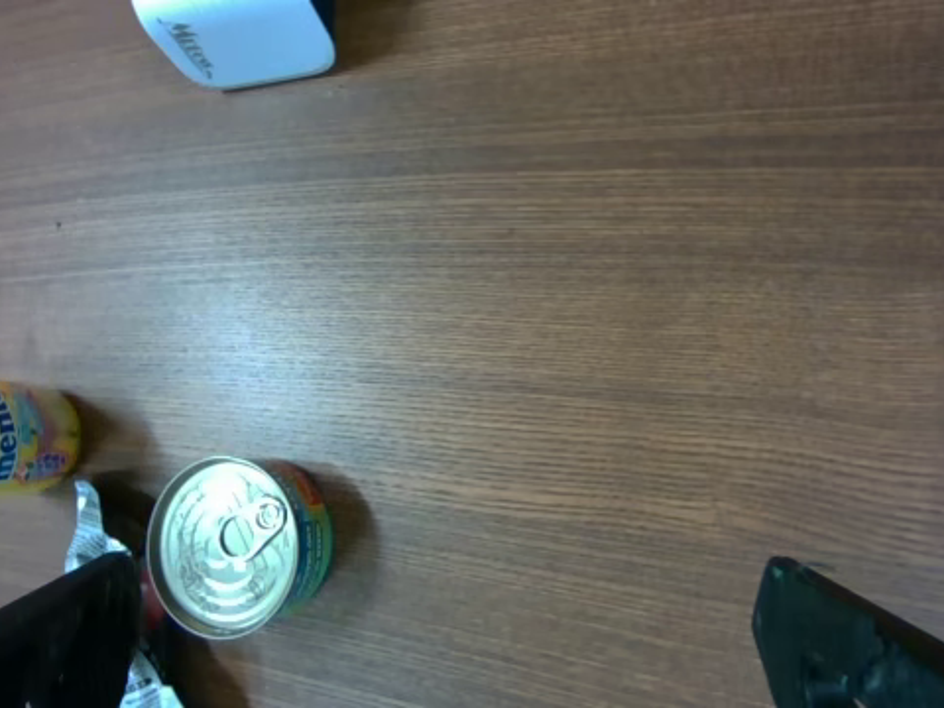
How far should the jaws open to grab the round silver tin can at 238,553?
Approximately 81 mm.

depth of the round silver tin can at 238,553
Approximately 266 mm.

